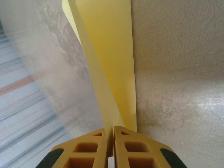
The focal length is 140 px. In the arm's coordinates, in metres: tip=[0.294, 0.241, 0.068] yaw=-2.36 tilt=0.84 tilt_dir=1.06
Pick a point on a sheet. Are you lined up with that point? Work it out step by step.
Sheet: pixel (112, 45)
Spot straight below the gripper: (157, 94)
Error right in the image: about -0.050 m
Error up in the image: about 0.034 m
Image right, in the arm's axes = (cos(yaw), sin(yaw)) = (cos(-2.36), sin(-2.36)) = (-0.710, -0.704)
Image up, in the arm's axes = (-sin(yaw), cos(yaw)) = (0.704, -0.710)
Move = error right * image right + error up * image up = -0.050 * (-0.710, -0.704) + 0.034 * (0.704, -0.710) = (0.059, 0.011) m
Target = tip + move = (0.294, 0.241) + (0.059, 0.011) = (0.353, 0.252) m
Distance to move = sqrt(0.059^2 + 0.011^2) = 0.060 m
Lined up (within 0.02 m)? 0.060 >= 0.02, so no
